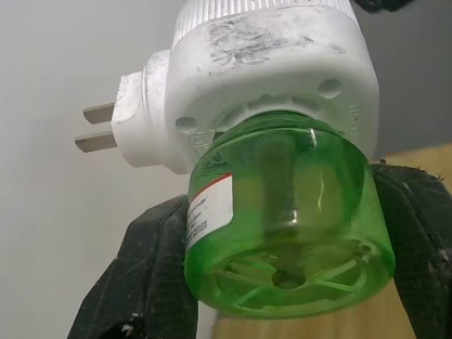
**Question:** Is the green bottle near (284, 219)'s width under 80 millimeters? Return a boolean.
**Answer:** true

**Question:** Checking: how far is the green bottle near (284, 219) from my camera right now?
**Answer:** 2.7 inches

